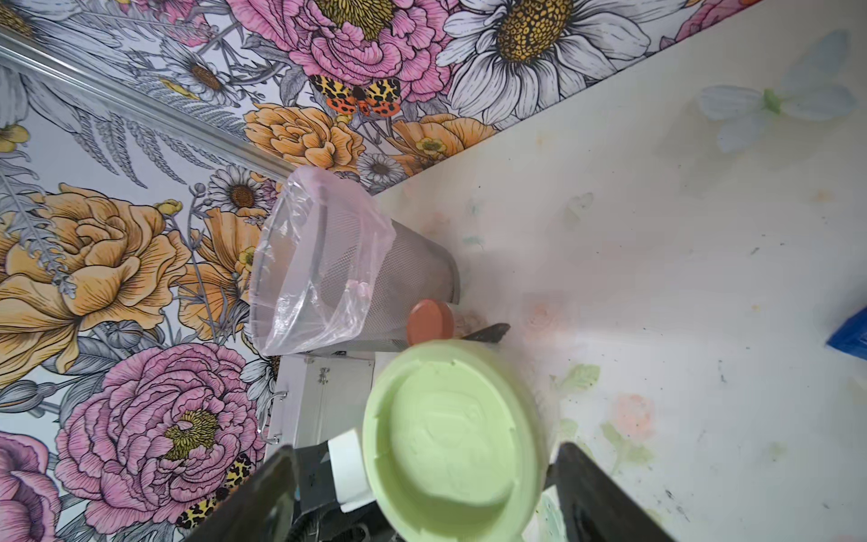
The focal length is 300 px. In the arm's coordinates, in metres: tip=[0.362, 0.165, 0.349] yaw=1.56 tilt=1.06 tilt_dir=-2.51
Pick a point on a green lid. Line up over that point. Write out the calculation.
Green lid: pixel (455, 460)
Spot straight below the gripper: (494, 443)
Gap right in the picture: about -0.017 m
Gap up in the picture: about -0.007 m
Picture right, in the arm's axes = (cos(yaw), sin(yaw)) = (cos(1.56), sin(1.56)) = (0.011, 1.000)
Picture up, in the arm's axes = (-sin(yaw), cos(yaw)) = (-1.000, 0.011)
Move = gap right * picture right + gap up * picture up = -0.017 * (0.011, 1.000) + (-0.007) * (-1.000, 0.011) = (0.007, -0.017) m
New position = tip + move = (0.362, 0.165) + (0.007, -0.017) = (0.369, 0.148) m
Length of the move = sqrt(0.007^2 + (-0.017)^2) = 0.018 m
Lined up already (within 0.02 m)? 0.018 < 0.02, so yes
